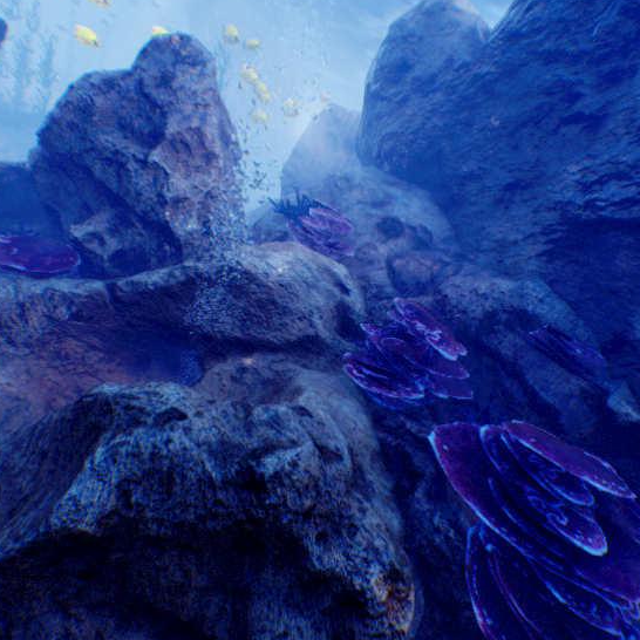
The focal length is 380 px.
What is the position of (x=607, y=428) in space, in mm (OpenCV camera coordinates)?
(2898, 1090, 3609)

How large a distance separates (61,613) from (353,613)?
1616mm

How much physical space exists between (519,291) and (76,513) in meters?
5.13

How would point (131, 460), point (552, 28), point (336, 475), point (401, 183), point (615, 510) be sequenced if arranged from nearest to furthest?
point (131, 460)
point (336, 475)
point (615, 510)
point (552, 28)
point (401, 183)

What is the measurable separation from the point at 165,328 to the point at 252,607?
11.3 feet

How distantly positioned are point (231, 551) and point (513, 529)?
2094 millimetres

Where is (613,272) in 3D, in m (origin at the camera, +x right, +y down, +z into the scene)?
(3.48, -0.56, 4.25)

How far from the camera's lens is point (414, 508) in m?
3.30

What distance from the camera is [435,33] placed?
7335mm

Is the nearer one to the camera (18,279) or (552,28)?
(18,279)

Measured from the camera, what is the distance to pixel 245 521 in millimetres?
2162

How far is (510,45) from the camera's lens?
5.71m

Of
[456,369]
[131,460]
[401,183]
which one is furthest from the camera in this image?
[401,183]

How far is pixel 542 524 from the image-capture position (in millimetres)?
2818

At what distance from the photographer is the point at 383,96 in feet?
26.6

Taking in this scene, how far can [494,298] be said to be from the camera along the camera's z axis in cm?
504

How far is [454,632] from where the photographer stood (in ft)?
10.0

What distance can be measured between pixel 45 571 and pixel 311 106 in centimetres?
7946

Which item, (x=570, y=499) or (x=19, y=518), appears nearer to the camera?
(x=19, y=518)

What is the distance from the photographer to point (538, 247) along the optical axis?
497 cm

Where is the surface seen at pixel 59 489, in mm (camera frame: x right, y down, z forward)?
(-1462, 956, 2197)

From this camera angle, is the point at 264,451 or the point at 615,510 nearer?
the point at 264,451

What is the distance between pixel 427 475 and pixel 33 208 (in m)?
7.63
